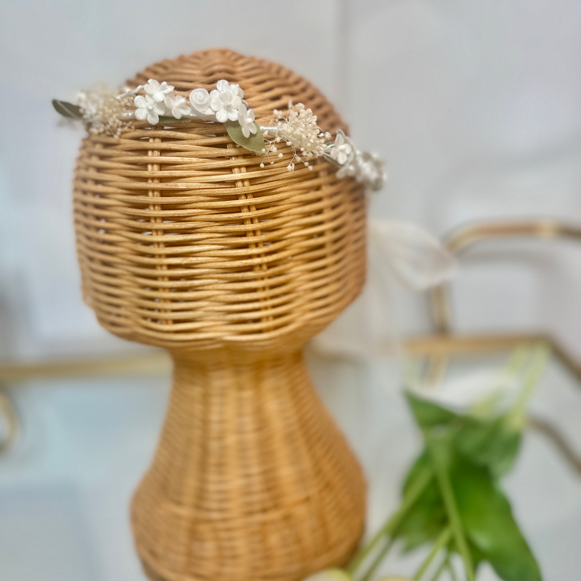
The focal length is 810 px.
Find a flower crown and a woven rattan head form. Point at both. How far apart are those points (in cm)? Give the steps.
Flower crown: at (233, 120), depth ≈ 43.6 cm
Woven rattan head form: at (216, 223), depth ≈ 44.7 cm
Gap across the image ≈ 5.6 cm
Depth gap = 44.7 − 43.6 = 1.1 cm
Total distance = √(gap across the image² + depth gap²) = √(5.6² + 1.1²) = 5.7 cm
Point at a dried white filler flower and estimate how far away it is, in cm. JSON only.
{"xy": [103, 110], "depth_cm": 45.5}
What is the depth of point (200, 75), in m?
0.458
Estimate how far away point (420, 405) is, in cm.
65.9
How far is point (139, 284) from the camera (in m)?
0.462
